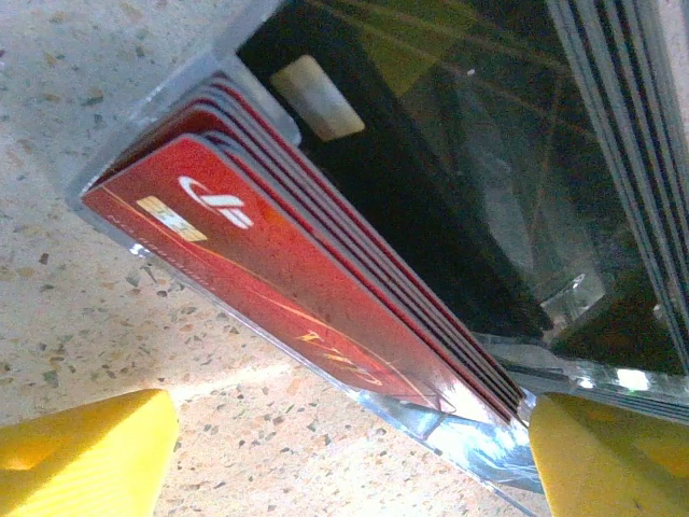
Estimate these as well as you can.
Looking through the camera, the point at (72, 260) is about nine centimetres away.
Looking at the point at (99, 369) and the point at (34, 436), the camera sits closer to the point at (34, 436).
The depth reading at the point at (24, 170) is eight centimetres.
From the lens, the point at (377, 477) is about fifteen centimetres away.
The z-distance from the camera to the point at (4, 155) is eight centimetres.
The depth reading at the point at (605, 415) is eight centimetres.
